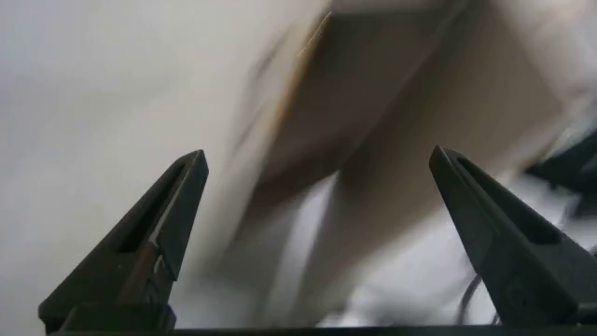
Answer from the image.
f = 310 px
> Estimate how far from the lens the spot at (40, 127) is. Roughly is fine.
Its depth is about 17 cm.
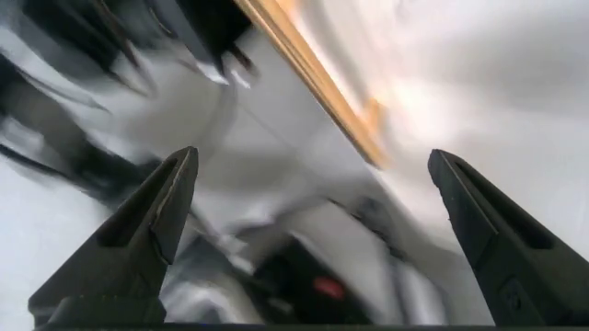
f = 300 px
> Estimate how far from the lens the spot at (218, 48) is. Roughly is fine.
Its depth is about 18 cm.
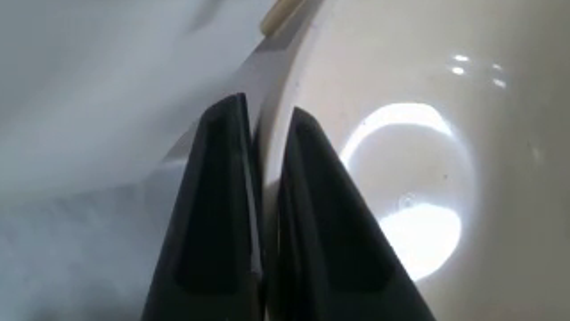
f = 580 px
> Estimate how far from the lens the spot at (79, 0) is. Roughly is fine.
Its depth is about 25 cm.
